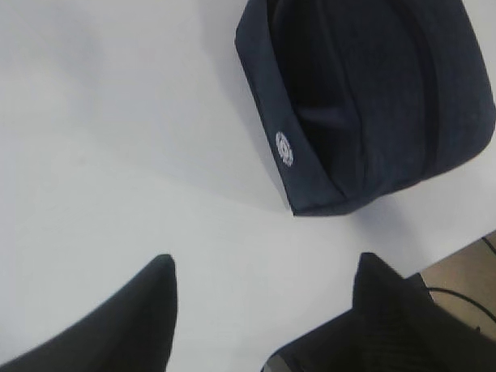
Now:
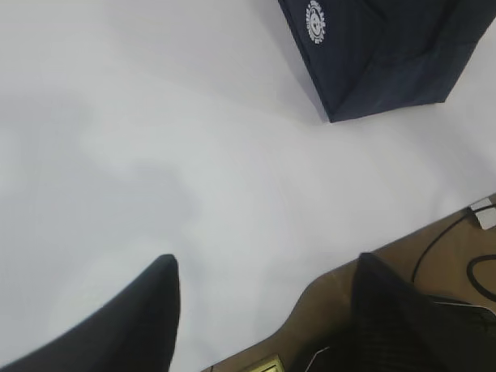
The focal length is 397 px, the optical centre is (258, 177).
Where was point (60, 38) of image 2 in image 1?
[30, 141]
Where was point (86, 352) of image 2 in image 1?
on the gripper
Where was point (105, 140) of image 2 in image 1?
[91, 252]
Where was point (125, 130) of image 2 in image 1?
[108, 241]
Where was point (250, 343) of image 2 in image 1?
out of view
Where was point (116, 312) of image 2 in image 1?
on the gripper
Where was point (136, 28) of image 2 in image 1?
[108, 129]
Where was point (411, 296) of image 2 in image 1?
on the gripper
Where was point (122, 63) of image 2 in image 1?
[98, 169]
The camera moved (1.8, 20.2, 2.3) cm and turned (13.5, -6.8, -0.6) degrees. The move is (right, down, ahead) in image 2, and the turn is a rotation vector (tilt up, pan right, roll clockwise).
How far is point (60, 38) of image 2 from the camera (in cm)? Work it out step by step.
In image 1: (30, 141)
Lens distortion: small
With the camera's turn undone = (30, 141) rotated by (-13.5, 6.8, 0.6) degrees = (88, 232)
Shift in y = 232 - 38 = 194 px
Pixels from centre = 232 - 177 = 55 px
Depth = (focal length · move down - pixels from centre · move ahead) / shift = (397 · 20.2 - 55 · 2.3) / 194 = (8019.4 - 126.5) / 194 = 7892.9 / 194 = 40.7 cm
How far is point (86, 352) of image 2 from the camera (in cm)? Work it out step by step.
In image 1: it moves with the camera, so can't triangulate
Depth ≈ 7.0 cm
